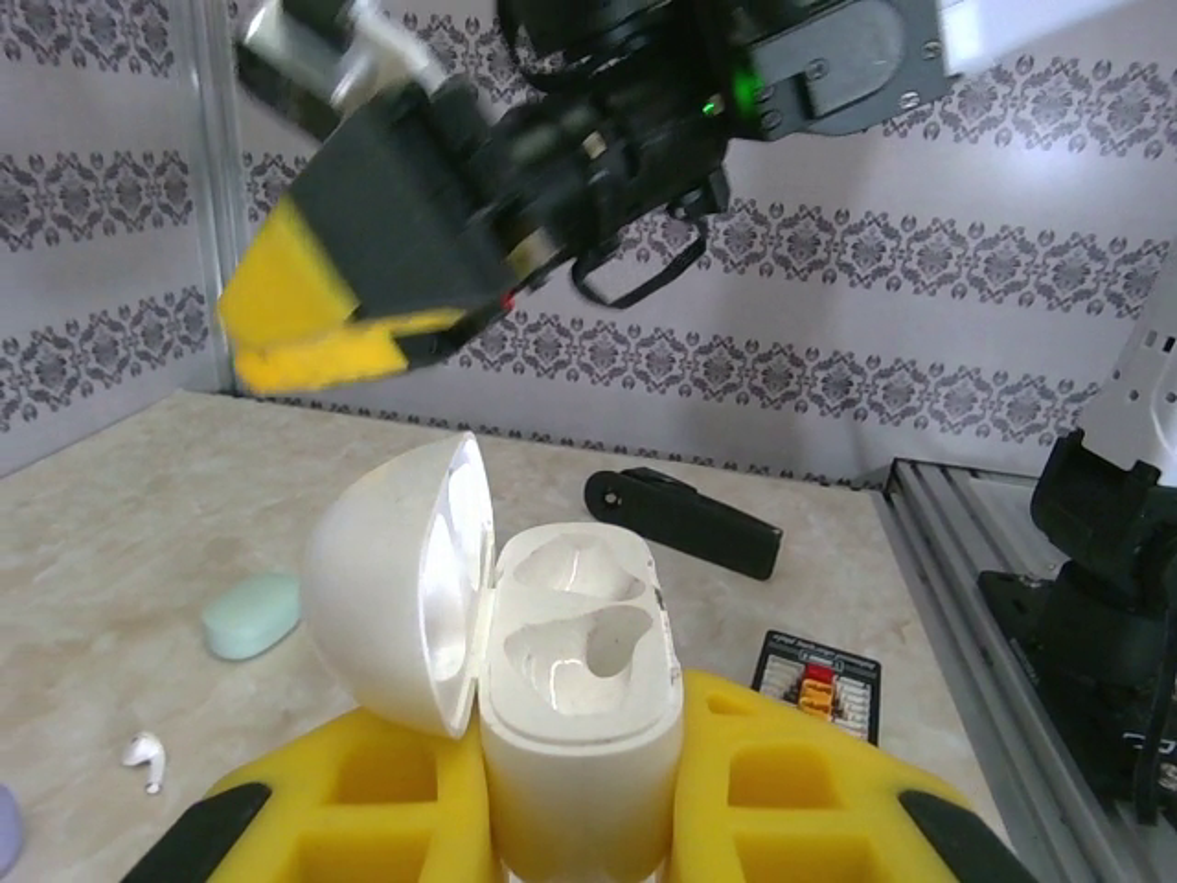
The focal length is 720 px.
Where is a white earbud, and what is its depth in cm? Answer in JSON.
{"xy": [144, 758], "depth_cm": 34.0}
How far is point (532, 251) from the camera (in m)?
0.23
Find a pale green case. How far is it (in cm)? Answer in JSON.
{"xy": [252, 615], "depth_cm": 41.1}
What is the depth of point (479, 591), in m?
0.08
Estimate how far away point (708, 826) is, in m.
0.06
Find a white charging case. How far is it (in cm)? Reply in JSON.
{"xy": [574, 681], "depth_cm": 7.5}
